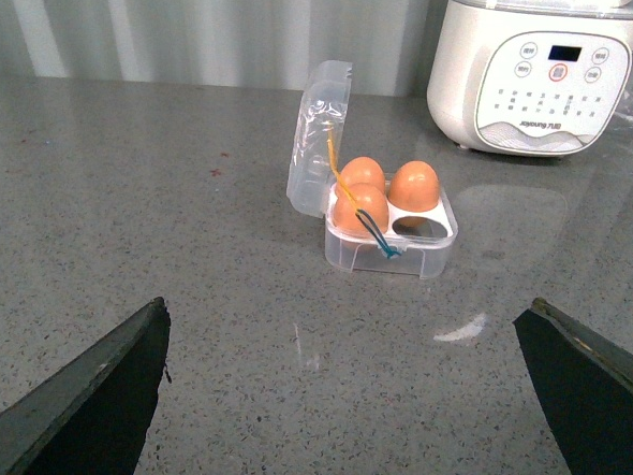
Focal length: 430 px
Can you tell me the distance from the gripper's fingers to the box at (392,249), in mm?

Roughly 214 millimeters

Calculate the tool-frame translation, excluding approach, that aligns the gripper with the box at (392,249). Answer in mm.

Right 54 millimeters, down 101 millimeters

